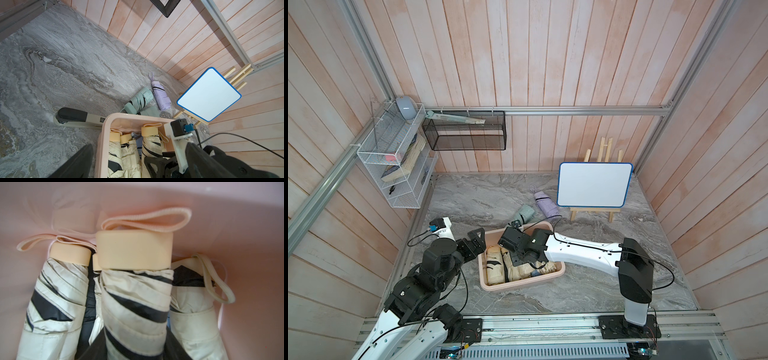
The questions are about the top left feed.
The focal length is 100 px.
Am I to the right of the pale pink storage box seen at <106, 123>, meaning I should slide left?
Yep.
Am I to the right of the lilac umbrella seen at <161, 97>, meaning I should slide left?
Nope.
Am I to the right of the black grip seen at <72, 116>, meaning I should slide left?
Yep.
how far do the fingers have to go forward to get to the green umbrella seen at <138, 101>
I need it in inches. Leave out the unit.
11.4
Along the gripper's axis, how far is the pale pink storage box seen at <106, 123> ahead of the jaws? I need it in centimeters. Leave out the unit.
8.9
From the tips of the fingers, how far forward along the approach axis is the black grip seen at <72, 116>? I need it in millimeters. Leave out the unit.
131
